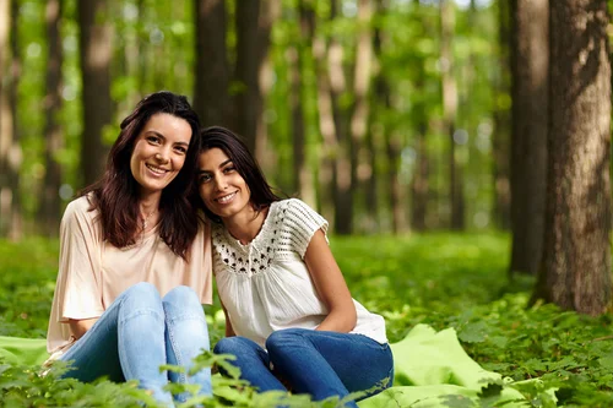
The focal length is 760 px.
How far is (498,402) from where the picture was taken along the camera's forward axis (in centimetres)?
331

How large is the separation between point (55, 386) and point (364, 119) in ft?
58.9

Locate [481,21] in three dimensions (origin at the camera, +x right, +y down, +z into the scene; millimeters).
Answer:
(8490, -8878, 37192)

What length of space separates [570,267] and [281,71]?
2227cm

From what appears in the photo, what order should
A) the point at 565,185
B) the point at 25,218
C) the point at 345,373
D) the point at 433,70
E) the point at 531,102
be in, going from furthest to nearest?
1. the point at 25,218
2. the point at 433,70
3. the point at 531,102
4. the point at 565,185
5. the point at 345,373

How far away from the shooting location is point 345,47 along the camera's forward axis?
30773 millimetres

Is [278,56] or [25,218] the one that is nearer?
[278,56]

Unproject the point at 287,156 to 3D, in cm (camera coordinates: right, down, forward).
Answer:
(-91, -229, 3649)

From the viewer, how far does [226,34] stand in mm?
9952

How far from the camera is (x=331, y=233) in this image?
24.4m

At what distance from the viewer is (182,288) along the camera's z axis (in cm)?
381

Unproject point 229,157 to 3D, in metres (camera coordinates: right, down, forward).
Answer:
(-0.41, -0.25, 4.10)

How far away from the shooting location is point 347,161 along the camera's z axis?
883 inches

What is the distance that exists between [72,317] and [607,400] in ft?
8.43

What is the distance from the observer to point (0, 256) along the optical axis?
13024 mm

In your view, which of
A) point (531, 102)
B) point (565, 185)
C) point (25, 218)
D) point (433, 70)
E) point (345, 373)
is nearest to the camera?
point (345, 373)

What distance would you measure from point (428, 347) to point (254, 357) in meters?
1.60

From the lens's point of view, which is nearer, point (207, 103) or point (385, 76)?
point (207, 103)

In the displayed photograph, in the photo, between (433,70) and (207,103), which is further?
(433,70)

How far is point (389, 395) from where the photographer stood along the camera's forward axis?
387 cm

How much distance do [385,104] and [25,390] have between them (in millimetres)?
22137

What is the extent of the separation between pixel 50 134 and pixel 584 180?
19232 mm

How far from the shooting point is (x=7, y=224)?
26.9m
